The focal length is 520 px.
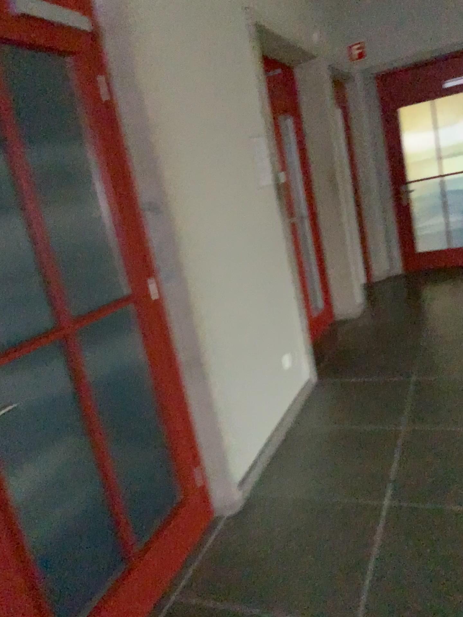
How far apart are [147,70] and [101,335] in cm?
111

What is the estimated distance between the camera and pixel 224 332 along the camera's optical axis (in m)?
2.58

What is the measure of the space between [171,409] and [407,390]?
1743 mm

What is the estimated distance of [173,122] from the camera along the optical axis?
7.59 feet

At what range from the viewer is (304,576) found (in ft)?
6.27

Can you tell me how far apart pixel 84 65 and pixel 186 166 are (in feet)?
2.17

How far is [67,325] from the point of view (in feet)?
5.44

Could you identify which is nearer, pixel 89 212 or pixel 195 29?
pixel 89 212

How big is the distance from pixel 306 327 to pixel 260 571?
2347mm

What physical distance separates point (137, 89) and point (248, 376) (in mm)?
1514

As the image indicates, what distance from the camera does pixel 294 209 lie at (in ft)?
15.3

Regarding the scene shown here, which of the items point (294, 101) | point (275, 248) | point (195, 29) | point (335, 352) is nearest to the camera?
point (195, 29)

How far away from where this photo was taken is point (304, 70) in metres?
4.56

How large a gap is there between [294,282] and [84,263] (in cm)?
198

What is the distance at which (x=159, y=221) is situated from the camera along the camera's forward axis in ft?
6.93

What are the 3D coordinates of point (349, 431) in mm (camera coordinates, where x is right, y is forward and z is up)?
(667, 2893, -726)

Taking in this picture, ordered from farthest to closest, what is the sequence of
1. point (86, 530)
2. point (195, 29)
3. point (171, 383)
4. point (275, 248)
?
point (275, 248), point (195, 29), point (171, 383), point (86, 530)

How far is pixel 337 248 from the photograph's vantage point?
4.94 metres

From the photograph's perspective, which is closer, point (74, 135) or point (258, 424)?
point (74, 135)

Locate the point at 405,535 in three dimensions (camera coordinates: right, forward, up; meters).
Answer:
(0.68, 2.01, -0.91)

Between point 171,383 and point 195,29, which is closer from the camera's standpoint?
point 171,383

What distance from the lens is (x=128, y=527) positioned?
196 centimetres

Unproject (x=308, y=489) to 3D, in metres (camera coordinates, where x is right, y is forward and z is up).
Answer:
(0.37, 2.44, -0.89)
